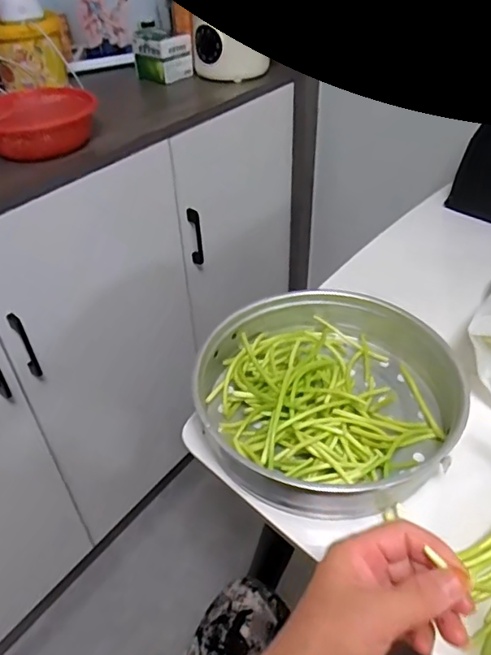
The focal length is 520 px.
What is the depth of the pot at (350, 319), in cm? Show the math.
Edge pixels: (193, 402), (470, 402)
True size ≈ 29.3 cm
Apparent size = 470 − 193 = 277 px
Distance = focal length × true size / apparent size = 520 × 29.3 / 277 = 55.0 cm
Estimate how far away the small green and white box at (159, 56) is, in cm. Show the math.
Edge pixels: (133, 55), (192, 55)
True size ≈ 11.7 cm
Apparent size = 192 − 133 = 59 px
Distance = focal length × true size / apparent size = 520 × 11.7 / 59 = 103.1 cm
